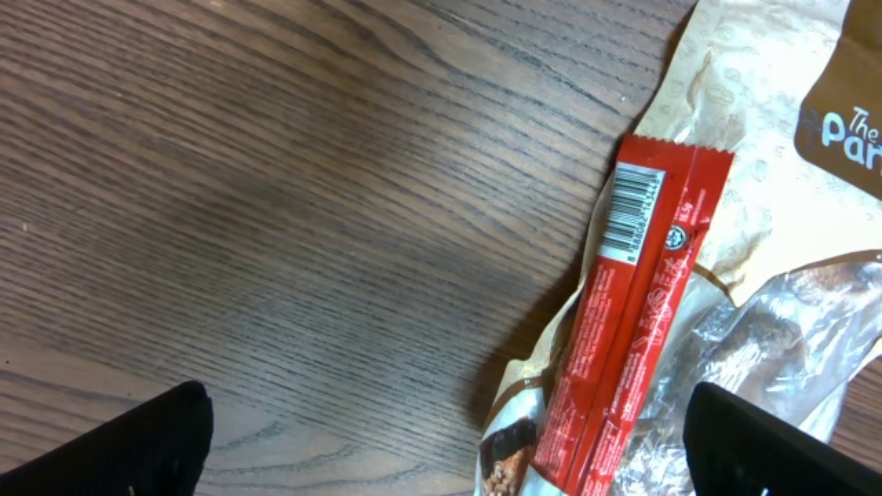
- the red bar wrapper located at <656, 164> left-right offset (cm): right by 7.1
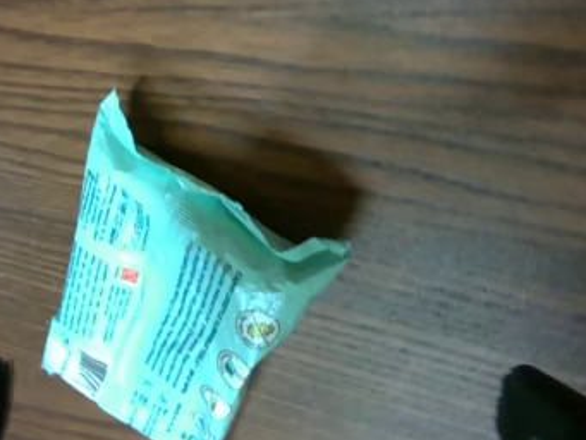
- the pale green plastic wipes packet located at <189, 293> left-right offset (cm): left by 1.9
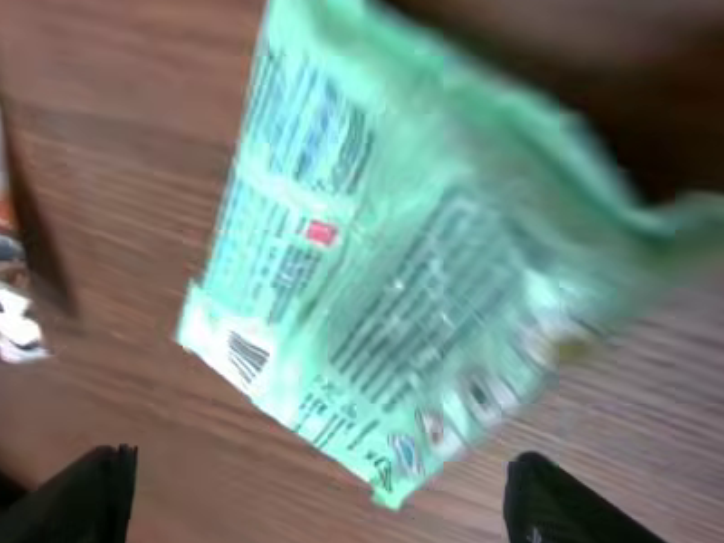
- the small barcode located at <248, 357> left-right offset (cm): left by 1.9
